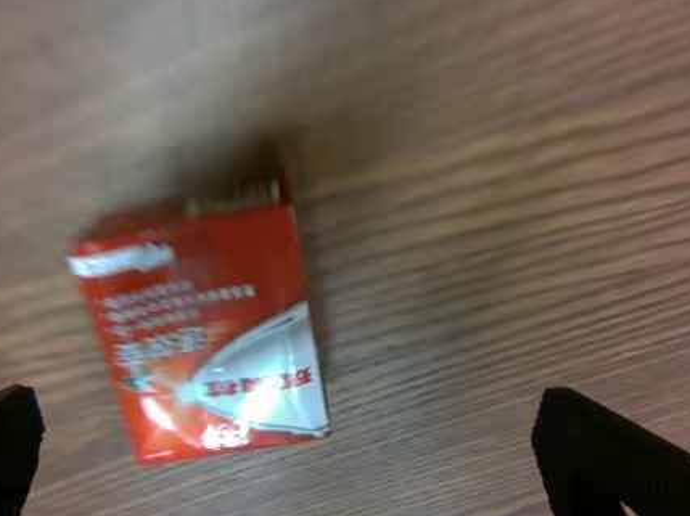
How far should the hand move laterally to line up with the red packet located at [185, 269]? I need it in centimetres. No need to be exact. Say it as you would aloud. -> Left three centimetres
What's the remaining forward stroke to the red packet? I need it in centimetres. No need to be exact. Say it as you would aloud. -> Seven centimetres
